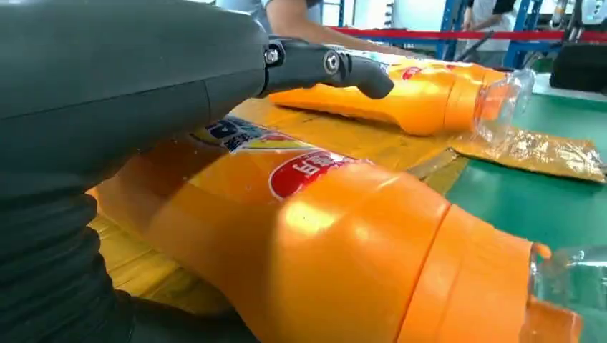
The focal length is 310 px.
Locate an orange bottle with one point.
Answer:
[322,236]

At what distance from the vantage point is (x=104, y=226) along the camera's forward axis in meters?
0.17
